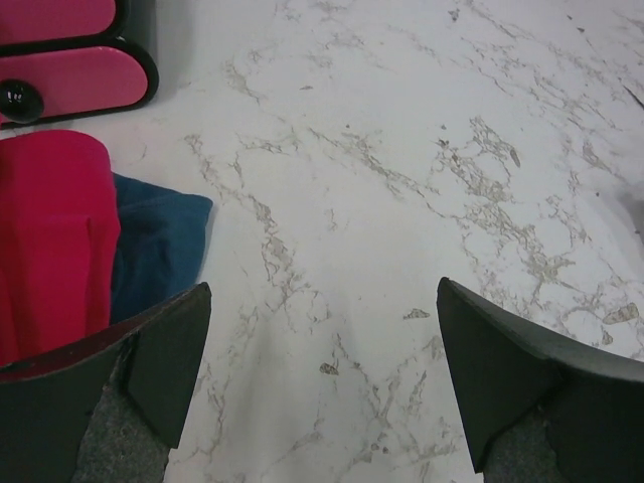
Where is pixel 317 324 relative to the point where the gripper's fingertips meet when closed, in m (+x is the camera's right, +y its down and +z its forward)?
(-0.005, 0.030, 0.085)

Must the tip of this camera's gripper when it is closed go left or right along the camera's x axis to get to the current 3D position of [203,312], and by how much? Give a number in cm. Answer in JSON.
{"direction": "left", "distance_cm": 4.3}

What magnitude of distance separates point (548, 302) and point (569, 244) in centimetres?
5.1

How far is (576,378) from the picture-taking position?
0.068 meters

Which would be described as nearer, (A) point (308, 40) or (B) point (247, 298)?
(B) point (247, 298)

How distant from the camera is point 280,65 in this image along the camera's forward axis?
374 mm

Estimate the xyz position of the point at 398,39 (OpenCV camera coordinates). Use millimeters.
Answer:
(72, -207, 400)

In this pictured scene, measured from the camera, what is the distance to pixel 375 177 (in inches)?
11.71

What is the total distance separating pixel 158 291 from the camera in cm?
22.9

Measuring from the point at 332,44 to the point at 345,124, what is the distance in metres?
0.119

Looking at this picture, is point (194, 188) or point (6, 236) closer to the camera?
point (6, 236)

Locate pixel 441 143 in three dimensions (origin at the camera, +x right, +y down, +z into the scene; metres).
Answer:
(0.092, -0.080, 0.319)

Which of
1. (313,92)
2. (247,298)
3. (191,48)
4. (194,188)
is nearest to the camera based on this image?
(247,298)

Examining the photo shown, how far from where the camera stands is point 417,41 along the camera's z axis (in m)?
0.398

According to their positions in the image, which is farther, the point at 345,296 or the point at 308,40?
the point at 308,40

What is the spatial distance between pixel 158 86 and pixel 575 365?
0.352 m

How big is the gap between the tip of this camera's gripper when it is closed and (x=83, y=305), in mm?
98

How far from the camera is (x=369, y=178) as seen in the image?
0.297 meters

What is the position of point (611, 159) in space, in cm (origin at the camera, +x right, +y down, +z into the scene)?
(22.6, -6.6, 31.1)

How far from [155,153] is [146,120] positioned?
1.69 inches

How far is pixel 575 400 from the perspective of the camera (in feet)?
0.223

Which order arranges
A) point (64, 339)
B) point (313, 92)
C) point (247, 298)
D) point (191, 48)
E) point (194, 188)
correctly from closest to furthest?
1. point (64, 339)
2. point (247, 298)
3. point (194, 188)
4. point (313, 92)
5. point (191, 48)

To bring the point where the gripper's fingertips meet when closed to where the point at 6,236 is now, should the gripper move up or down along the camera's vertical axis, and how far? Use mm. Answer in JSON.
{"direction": "up", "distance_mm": 21}

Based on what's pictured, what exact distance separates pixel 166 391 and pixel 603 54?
48.4cm

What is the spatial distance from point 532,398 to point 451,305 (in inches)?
2.18

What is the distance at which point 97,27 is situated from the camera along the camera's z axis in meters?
0.276

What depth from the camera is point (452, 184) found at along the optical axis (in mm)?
295
